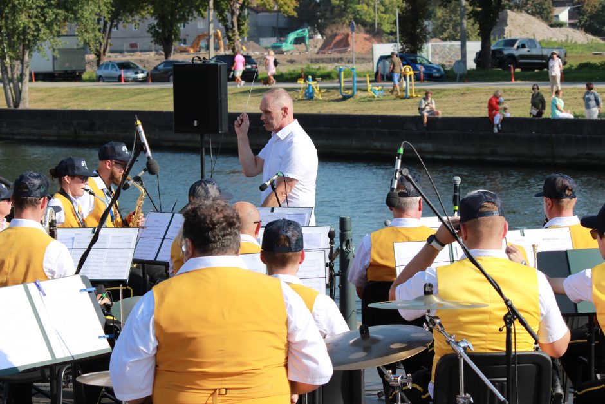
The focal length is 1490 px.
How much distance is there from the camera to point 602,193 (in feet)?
107

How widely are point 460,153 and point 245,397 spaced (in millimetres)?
35685

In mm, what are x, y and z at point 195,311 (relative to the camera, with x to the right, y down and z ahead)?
(-389, 397, 5426)

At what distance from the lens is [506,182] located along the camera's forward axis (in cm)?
3596

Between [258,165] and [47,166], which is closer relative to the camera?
[258,165]

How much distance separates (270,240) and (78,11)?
53852 mm

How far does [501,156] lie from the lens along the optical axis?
39832 mm

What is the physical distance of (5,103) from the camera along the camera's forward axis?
2628 inches

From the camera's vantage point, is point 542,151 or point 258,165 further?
point 542,151

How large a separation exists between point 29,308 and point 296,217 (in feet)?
14.4

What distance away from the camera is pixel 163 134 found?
5098 cm

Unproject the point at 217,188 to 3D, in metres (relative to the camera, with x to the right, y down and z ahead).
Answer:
(-0.55, -0.09, 9.70)

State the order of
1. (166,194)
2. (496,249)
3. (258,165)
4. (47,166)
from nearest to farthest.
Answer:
(496,249) → (258,165) → (166,194) → (47,166)

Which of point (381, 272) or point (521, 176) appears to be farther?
point (521, 176)

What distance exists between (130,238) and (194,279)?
5.11 meters

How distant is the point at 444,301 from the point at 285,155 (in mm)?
5934

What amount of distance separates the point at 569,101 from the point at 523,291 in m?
38.7

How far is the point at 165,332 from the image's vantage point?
5.42 m

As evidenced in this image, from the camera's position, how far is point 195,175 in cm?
4063

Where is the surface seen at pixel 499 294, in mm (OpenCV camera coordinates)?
(855, 402, 6473)

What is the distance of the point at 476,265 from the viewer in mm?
6510

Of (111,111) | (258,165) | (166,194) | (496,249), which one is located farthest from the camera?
(111,111)

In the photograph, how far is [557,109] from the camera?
39.4 meters
